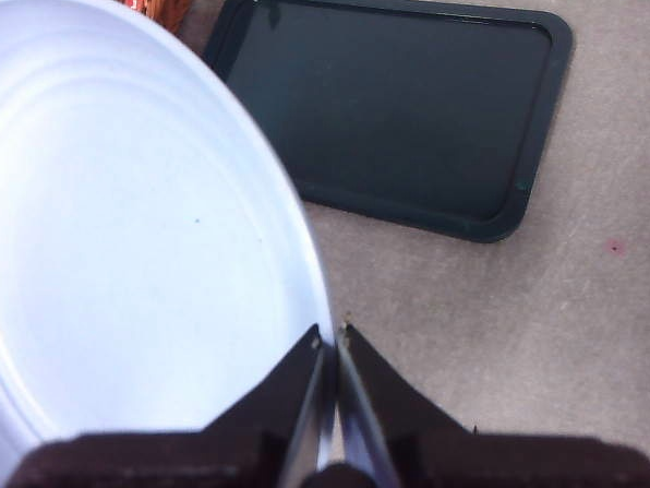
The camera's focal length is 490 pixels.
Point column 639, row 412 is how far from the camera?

0.264 m, roughly.

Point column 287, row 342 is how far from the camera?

0.148 m, roughly.

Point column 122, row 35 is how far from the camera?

0.137 m, roughly.

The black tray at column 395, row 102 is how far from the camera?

0.348 m, roughly.

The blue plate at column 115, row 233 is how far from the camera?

0.165 m, roughly.

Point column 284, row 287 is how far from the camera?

0.147 m, roughly.

